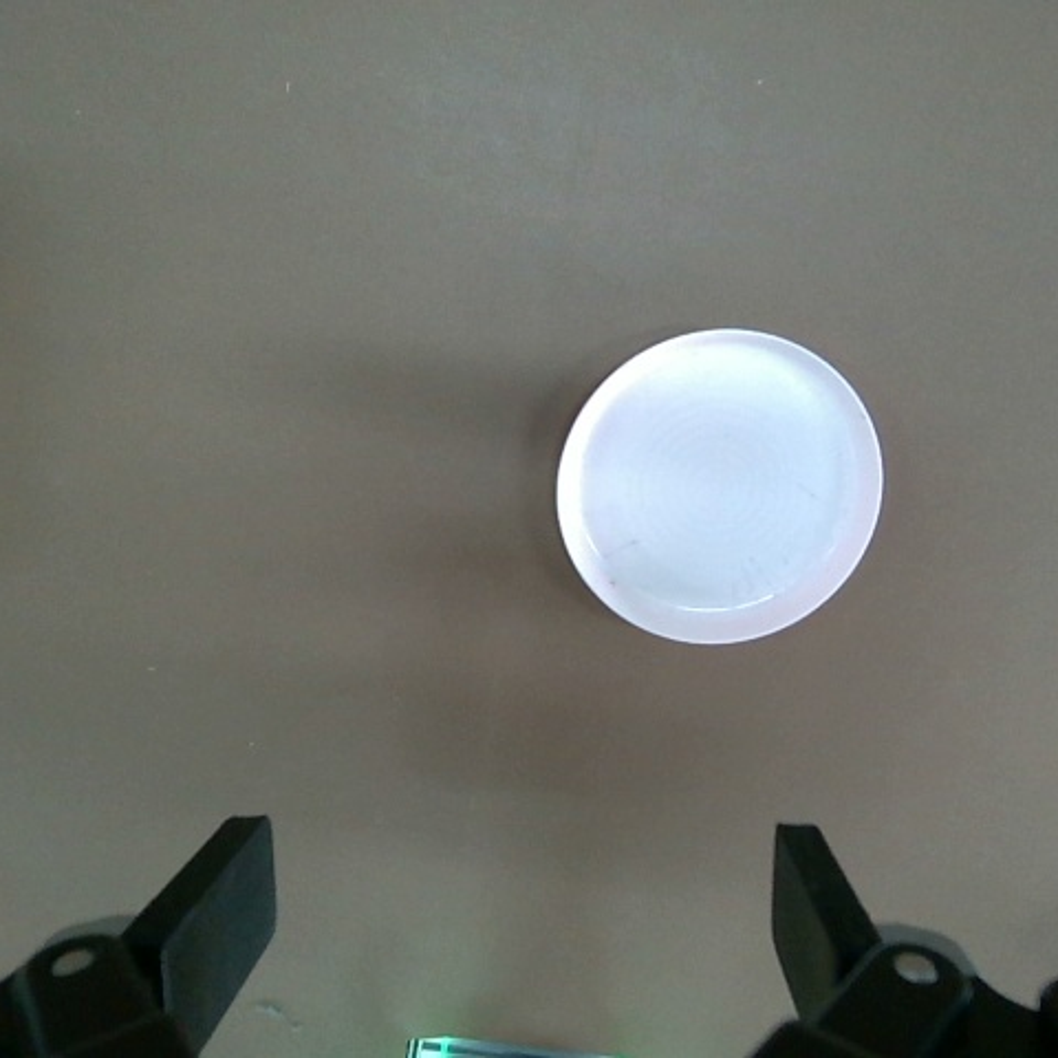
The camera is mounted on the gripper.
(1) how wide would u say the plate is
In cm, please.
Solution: around 18.4 centimeters
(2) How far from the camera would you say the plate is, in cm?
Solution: around 49.1 centimeters
